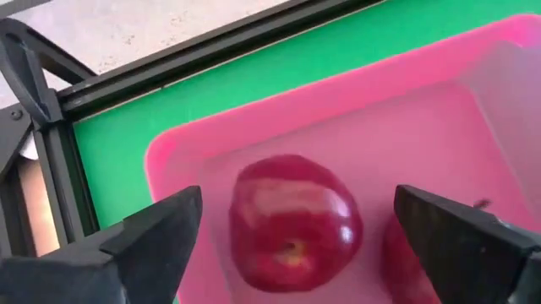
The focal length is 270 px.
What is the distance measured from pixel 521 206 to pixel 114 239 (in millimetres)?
266

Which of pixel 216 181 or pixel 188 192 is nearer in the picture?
pixel 188 192

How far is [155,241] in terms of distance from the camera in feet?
0.238

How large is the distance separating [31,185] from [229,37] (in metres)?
0.206

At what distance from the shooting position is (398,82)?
0.189 meters

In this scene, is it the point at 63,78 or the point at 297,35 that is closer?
the point at 297,35

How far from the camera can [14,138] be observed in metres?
0.216

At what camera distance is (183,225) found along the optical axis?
8.9cm

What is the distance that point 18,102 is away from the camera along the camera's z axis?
21.9 cm

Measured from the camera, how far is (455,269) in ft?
0.251

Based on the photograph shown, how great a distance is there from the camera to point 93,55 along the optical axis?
1.194 metres

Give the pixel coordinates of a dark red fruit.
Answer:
(291, 224)

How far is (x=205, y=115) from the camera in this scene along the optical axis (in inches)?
9.16

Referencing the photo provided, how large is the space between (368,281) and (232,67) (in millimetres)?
204

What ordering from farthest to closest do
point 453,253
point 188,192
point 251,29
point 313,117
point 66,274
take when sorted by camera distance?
point 251,29 > point 313,117 > point 188,192 > point 453,253 > point 66,274

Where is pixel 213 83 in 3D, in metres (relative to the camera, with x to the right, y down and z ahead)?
(-0.052, -0.062, 0.237)

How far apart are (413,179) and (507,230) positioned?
0.504ft

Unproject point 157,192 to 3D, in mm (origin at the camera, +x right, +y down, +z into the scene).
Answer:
(-66, 22, 157)
